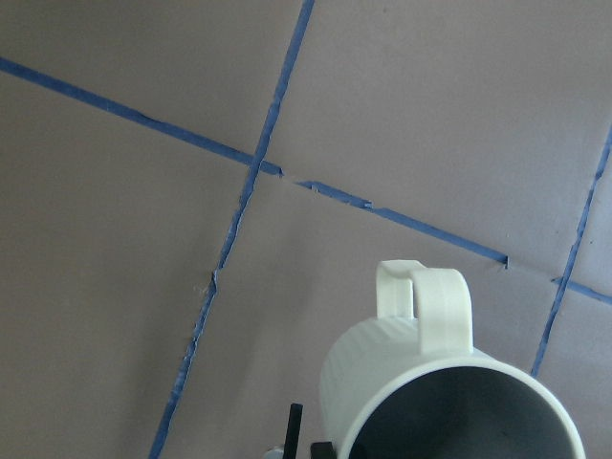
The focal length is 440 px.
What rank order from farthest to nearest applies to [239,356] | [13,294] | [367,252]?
[367,252] > [239,356] > [13,294]

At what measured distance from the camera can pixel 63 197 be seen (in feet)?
1.217

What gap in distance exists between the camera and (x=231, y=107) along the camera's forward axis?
1.330 feet

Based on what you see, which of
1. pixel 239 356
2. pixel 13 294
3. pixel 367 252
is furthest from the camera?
pixel 367 252

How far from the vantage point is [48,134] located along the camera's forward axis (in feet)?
1.196

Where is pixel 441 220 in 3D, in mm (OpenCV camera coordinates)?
(145, -13, 477)

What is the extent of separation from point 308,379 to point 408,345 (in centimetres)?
25.9

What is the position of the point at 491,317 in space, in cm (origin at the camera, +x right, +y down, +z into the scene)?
(21.1, 9.8, 50.6)

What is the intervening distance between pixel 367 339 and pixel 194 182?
0.779ft

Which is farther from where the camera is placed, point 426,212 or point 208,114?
point 426,212

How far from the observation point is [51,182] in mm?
367

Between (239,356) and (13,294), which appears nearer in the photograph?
(13,294)

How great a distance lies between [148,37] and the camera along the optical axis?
38.1cm

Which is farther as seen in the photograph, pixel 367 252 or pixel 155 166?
pixel 367 252

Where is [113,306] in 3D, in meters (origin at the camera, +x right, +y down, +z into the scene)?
(-0.168, 0.065, 0.388)

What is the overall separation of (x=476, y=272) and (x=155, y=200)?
13.63 inches

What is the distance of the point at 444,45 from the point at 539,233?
0.789ft

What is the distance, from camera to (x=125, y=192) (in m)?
0.385

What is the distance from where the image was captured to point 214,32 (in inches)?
15.61

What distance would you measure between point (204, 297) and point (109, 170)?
13.8cm

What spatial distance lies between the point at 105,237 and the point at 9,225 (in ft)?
0.241

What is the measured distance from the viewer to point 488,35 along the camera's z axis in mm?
477

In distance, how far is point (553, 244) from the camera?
524mm
